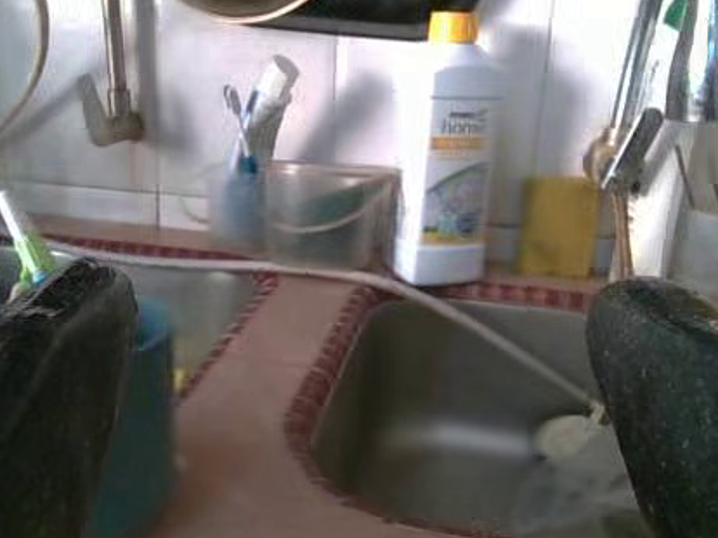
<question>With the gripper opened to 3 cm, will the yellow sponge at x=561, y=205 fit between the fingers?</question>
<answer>No.</answer>
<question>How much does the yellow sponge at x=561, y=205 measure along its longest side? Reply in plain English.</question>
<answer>Measured along its longest side, the yellow sponge at x=561, y=205 is about 8.9 cm.</answer>
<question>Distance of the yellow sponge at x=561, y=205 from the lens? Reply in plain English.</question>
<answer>The yellow sponge at x=561, y=205 has a depth from the camera of 62.5 cm.</answer>
